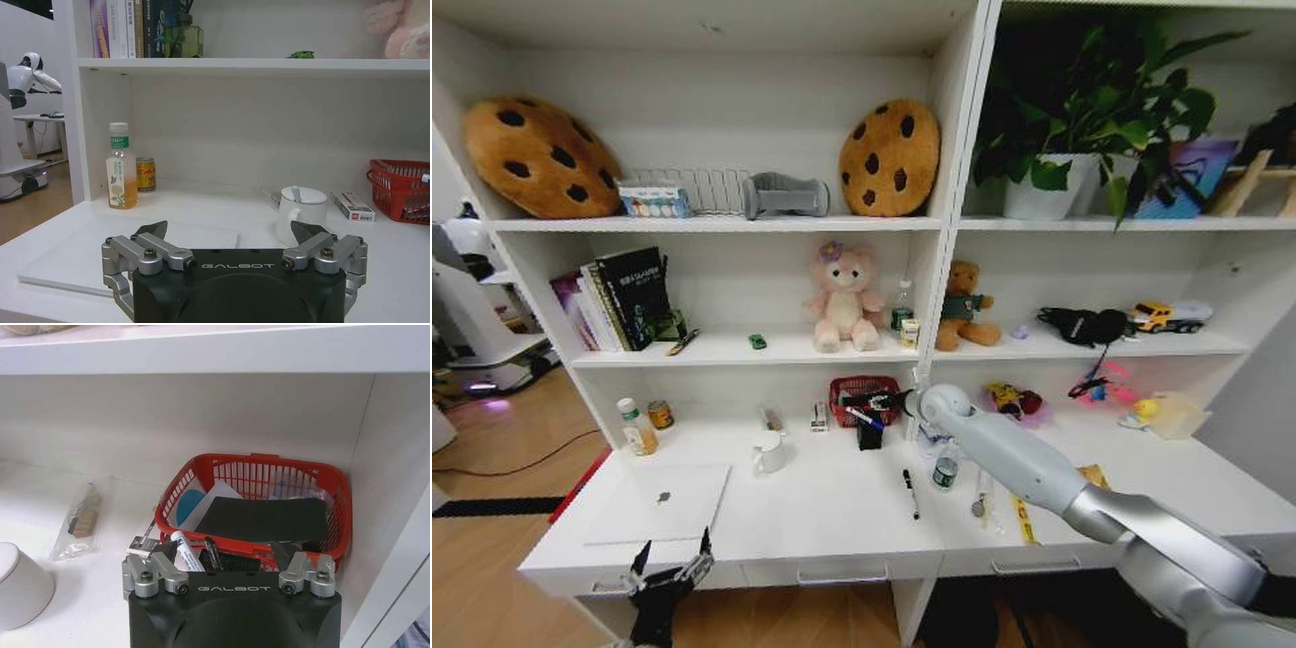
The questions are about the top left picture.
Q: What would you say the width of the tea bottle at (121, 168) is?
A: 6.7 cm.
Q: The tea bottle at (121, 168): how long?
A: 20.4 cm.
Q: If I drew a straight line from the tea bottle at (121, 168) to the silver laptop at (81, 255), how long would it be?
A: 22.3 cm.
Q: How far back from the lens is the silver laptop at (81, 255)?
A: 42.7 cm.
